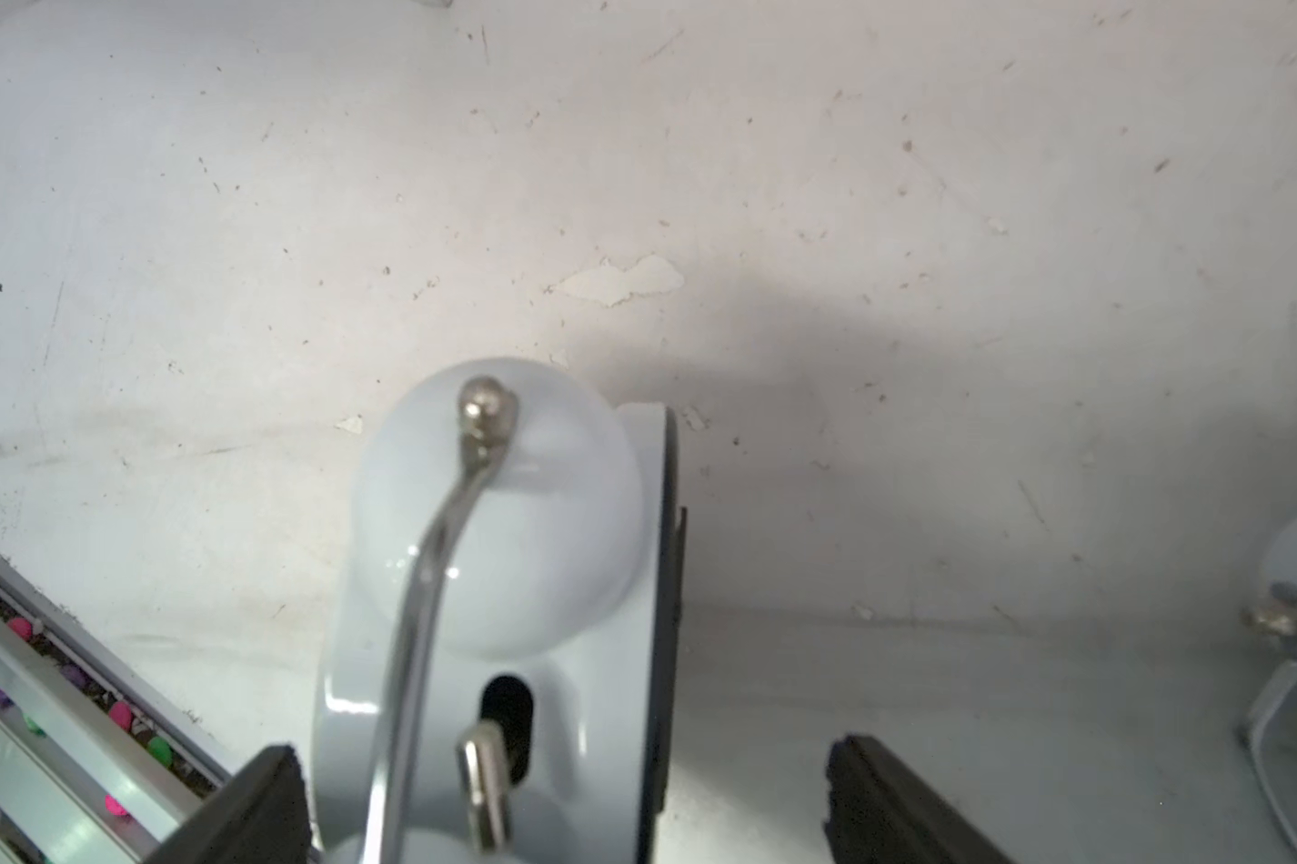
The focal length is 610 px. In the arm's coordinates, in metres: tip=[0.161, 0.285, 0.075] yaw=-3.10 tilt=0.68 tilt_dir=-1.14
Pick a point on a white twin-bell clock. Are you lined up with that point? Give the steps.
White twin-bell clock: at (502, 507)
Where the gripper would land if lowered straight down: (566, 775)
Offset right in the image ≈ 0.004 m
Offset up in the image ≈ 0.037 m
Image right, in the arm's axes = (cos(yaw), sin(yaw)) = (cos(-3.10), sin(-3.10)) = (-0.999, -0.042)
Image up, in the arm's axes = (-sin(yaw), cos(yaw)) = (0.042, -0.999)
Move = offset right · image right + offset up · image up = 0.004 · (-0.999, -0.042) + 0.037 · (0.042, -0.999) = (-0.002, -0.037) m
Target = tip + move = (0.161, 0.285) + (-0.002, -0.037) = (0.159, 0.248) m
Length of the move = √((-0.002)² + (-0.037)²) = 0.037 m
Lined up (within 0.02 m)? 0.037 ≥ 0.02, so no
